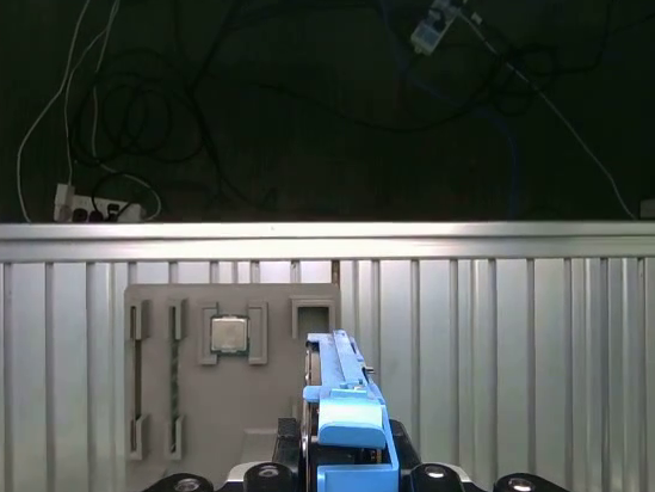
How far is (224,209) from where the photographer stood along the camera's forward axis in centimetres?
129.8

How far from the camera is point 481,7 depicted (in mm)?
1356

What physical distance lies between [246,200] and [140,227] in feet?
2.798

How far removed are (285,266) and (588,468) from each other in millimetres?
377

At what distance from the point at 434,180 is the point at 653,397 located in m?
0.920

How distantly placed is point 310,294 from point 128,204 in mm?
988

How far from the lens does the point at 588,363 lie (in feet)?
1.603

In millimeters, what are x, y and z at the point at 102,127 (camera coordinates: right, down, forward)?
(-621, -327, 1283)

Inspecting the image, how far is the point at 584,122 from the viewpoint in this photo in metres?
1.380

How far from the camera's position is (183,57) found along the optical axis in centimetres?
129.7

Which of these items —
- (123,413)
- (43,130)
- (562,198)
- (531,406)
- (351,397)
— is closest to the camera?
(351,397)

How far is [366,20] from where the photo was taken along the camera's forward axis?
1.331 m

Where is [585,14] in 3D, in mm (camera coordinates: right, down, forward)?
(744, -667, 1384)

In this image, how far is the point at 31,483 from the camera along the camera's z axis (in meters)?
0.441

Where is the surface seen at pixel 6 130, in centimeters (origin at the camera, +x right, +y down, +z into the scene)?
(-88.3, -31.7, 127.1)

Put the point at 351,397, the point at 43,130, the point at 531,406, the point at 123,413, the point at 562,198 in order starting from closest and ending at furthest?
the point at 351,397, the point at 123,413, the point at 531,406, the point at 43,130, the point at 562,198

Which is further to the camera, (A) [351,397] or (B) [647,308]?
(B) [647,308]

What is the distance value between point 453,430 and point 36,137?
1318 millimetres

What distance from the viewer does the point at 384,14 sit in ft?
4.377

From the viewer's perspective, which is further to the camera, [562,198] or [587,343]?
[562,198]

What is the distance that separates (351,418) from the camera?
0.417ft

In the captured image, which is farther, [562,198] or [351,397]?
[562,198]

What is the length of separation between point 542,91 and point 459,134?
0.273 meters
